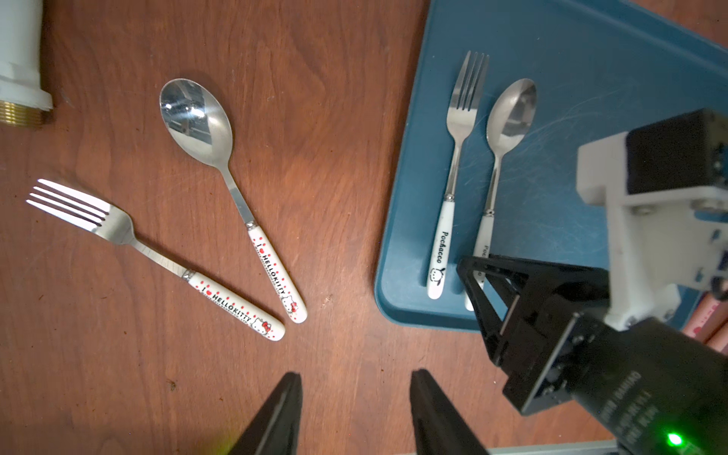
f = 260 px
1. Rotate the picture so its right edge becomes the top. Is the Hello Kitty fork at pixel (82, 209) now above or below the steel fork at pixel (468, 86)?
Below.
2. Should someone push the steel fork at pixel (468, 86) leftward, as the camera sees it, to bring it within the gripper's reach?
Yes.
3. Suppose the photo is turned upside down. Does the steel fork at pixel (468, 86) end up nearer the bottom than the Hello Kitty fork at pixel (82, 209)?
Yes.
